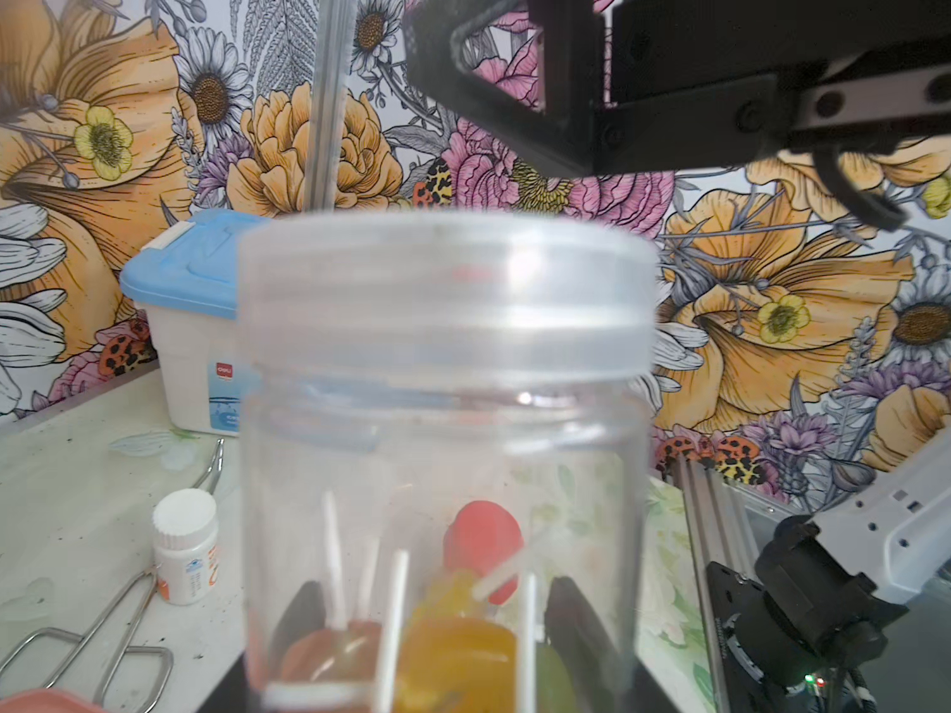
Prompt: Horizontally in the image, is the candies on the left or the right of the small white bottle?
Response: right

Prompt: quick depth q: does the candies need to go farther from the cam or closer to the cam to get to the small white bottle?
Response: farther

